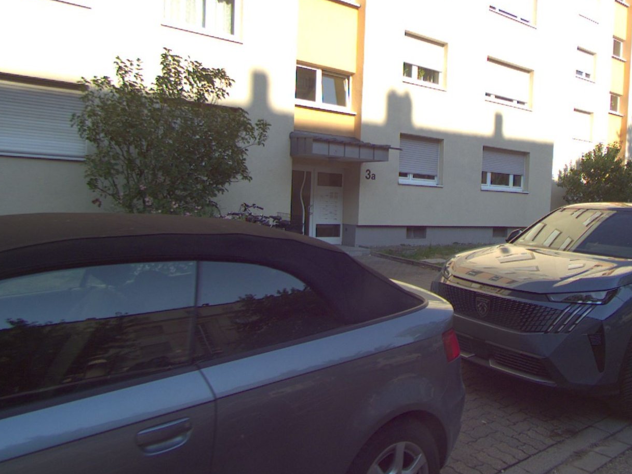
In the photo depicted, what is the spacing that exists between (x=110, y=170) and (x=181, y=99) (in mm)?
1671

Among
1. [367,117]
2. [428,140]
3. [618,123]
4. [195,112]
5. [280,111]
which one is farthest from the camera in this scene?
[618,123]

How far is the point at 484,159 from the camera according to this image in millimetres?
16200

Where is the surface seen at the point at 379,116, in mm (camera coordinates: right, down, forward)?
(1736, -3119, 13683)

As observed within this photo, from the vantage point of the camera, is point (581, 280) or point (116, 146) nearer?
point (581, 280)

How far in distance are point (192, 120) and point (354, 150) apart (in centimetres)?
385

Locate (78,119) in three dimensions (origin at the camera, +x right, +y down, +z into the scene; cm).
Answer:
(-448, -217, 1025)

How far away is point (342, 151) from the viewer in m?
11.9

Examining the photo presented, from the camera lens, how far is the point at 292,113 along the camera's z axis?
486 inches

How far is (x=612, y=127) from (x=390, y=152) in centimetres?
1742

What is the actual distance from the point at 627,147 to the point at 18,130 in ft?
88.1

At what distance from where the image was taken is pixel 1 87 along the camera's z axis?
31.5 feet

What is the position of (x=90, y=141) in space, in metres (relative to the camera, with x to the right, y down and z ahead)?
(-4.09, -1.68, 9.82)

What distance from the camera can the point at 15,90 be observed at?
31.9ft

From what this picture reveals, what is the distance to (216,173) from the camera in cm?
936

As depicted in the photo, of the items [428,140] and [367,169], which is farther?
[428,140]

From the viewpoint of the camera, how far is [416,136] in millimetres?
14733

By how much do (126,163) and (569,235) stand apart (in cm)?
830

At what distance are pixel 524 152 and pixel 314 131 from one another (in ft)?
27.5

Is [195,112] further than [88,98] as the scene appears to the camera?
Yes

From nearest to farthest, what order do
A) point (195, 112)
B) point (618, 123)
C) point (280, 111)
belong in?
point (195, 112) < point (280, 111) < point (618, 123)

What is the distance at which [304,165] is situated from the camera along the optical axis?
13488 mm

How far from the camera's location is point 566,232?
232 inches
